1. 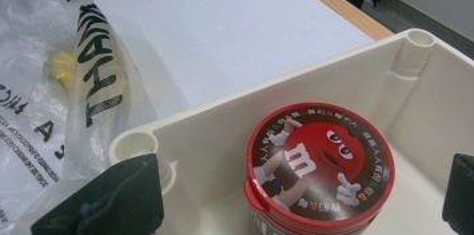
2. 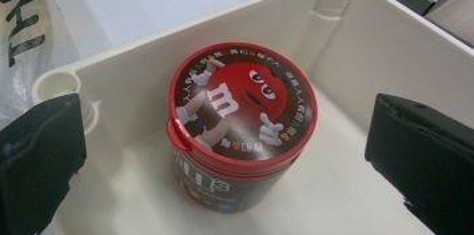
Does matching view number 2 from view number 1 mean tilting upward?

no

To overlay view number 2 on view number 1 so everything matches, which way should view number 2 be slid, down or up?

down

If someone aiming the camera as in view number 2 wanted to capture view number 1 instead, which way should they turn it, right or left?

left

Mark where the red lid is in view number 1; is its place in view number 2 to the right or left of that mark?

left

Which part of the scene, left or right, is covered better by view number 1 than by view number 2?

left

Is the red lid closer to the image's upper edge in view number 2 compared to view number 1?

yes

